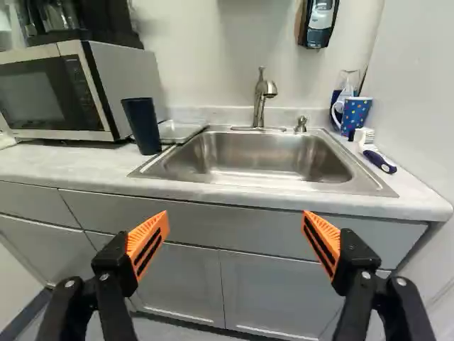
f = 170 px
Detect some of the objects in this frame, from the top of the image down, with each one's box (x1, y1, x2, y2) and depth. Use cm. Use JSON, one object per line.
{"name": "soap dispenser", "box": [295, 0, 340, 49], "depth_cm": 59.1}
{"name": "silver microwave", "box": [0, 40, 167, 141], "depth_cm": 50.5}
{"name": "metal faucet", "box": [253, 66, 278, 129], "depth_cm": 54.1}
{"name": "blue polka dot mug", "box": [340, 97, 373, 136], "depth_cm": 61.5}
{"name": "dark blue cup", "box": [121, 97, 162, 156], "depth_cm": 48.3}
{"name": "metal faucet", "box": [294, 115, 308, 133], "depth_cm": 74.5}
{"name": "stainless steel sink", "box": [129, 127, 397, 196], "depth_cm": 72.5}
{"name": "blue scrub brush", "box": [354, 127, 397, 174], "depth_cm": 57.4}

